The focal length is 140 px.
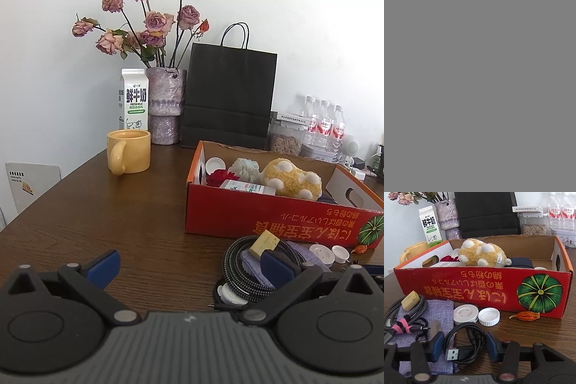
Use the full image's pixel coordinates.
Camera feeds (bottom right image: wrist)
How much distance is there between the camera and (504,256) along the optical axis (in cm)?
26.6

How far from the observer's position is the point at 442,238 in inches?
27.86

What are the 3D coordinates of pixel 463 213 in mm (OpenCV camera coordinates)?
(-68, -335, 584)

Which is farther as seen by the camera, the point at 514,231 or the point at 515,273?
the point at 514,231

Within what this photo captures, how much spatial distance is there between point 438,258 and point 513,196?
396mm

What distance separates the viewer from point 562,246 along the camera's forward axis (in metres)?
0.222

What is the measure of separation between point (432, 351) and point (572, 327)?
0.174 meters

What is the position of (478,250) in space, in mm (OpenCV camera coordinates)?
(-2, -72, 270)

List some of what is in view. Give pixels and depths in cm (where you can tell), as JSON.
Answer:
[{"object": "black cable", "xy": [462, 345]}, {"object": "red box", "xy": [484, 292], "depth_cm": 20.5}]

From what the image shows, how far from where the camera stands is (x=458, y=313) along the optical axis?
209mm

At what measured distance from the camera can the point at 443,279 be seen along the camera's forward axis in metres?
0.224

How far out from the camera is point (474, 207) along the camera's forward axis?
0.549 metres

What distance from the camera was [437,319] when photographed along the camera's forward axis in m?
0.193

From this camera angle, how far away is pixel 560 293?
6.18 inches

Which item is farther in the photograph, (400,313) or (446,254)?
(446,254)

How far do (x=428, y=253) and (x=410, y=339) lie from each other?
266 mm

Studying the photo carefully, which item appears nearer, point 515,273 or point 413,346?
point 413,346

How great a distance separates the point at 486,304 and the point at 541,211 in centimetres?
43.7
